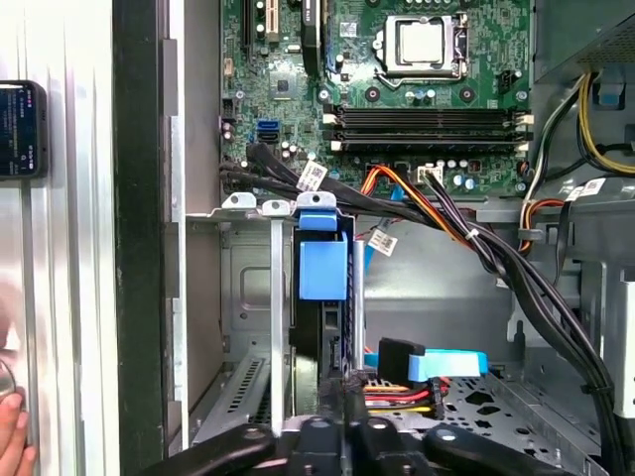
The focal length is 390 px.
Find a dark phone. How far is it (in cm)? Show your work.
Pixel: (23, 98)
Opposite edges: (23, 80), (23, 178)
Size in the image = 178 - 80 = 98 px
Actual size ~ 7.9 cm
Distance from the camera = focal length * actual size / size in the image = 390 * 7.9 / 98 = 31.4 cm
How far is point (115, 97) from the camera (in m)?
0.155
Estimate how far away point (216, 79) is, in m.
0.302
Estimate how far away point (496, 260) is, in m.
0.256
